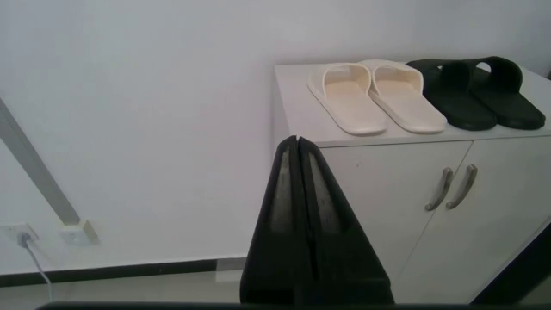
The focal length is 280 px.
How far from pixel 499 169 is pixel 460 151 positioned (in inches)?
3.16

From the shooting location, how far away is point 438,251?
0.485 meters

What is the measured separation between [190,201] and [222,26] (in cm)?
40.1

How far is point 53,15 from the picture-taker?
1.364 feet

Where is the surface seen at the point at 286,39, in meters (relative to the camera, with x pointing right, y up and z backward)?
(0.019, 0.203, -0.480)

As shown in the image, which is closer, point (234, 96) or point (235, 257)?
point (234, 96)

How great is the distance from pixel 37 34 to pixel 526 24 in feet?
2.778

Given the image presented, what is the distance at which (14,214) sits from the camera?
2.079ft

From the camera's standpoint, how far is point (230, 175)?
638 mm

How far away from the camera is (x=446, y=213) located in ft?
1.375

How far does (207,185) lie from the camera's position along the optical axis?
647 mm

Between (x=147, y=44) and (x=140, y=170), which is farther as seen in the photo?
(x=140, y=170)

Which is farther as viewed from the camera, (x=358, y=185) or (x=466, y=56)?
(x=466, y=56)

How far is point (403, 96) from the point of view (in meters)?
0.364

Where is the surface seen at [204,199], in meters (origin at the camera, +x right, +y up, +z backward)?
(-0.170, -0.099, -0.672)

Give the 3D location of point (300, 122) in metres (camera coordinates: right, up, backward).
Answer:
(0.029, 0.041, -0.329)

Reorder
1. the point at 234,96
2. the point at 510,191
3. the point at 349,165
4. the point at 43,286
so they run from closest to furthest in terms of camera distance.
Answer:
the point at 349,165 < the point at 510,191 < the point at 234,96 < the point at 43,286

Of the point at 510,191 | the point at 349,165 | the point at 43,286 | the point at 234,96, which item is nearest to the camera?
the point at 349,165

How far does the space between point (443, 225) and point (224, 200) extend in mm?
459

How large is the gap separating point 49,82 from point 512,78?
71.6 centimetres

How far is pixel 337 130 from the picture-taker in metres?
0.318

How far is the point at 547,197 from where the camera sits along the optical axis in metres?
0.423

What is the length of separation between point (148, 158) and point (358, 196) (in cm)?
43.4
